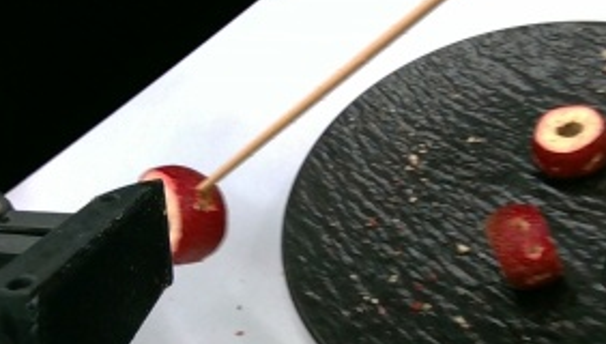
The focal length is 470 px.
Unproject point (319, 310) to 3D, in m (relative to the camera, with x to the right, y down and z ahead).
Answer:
(0.007, 0.056, 0.192)

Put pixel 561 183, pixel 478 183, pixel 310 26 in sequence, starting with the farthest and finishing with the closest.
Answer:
pixel 310 26 → pixel 478 183 → pixel 561 183

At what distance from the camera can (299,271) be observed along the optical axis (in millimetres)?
209

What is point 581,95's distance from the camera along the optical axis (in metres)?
0.211

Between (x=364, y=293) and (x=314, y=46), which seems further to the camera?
(x=314, y=46)

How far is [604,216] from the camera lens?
170 millimetres

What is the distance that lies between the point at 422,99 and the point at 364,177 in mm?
58

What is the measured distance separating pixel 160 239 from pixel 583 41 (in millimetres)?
230

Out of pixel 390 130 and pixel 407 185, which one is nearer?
pixel 407 185

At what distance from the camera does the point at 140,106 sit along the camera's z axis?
49.8cm

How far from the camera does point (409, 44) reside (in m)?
0.337

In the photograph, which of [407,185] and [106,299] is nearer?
[106,299]

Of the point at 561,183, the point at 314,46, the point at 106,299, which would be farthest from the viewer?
the point at 314,46

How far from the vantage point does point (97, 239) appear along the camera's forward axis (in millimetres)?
74

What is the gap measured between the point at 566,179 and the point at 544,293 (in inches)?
2.17

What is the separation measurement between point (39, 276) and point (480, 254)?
0.533 ft

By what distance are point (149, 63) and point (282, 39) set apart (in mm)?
533

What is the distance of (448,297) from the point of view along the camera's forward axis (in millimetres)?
178

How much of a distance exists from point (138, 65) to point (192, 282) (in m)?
0.713

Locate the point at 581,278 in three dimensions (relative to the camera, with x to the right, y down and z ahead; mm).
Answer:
(99, 38, 159)

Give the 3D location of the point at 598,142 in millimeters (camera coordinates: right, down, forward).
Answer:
(116, -11, 174)

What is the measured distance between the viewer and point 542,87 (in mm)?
225

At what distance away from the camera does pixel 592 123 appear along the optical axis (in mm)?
177
